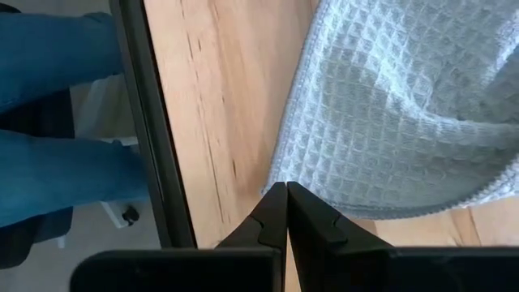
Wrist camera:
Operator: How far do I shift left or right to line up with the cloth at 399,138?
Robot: The side offset from the fingertips to the cloth at 399,138 works out to 1.9 inches right.
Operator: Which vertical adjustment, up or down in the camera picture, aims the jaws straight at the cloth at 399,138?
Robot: In this camera frame, the fingers aim at the cloth at 399,138 once they move up.
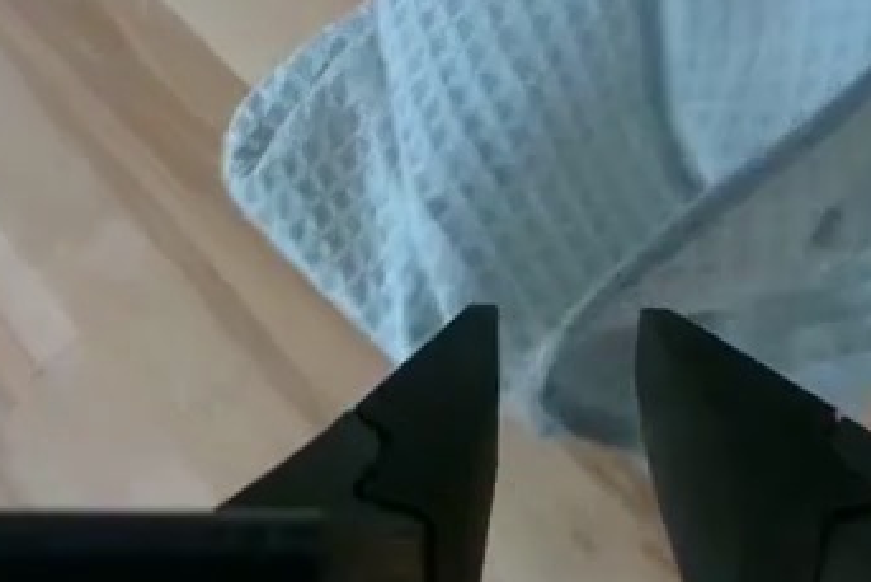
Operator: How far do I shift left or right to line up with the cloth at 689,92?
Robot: The side offset from the fingertips to the cloth works out to 1.2 inches right.
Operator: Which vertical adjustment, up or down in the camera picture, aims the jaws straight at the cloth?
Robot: In this camera frame, the fingers aim at the cloth once they move up.
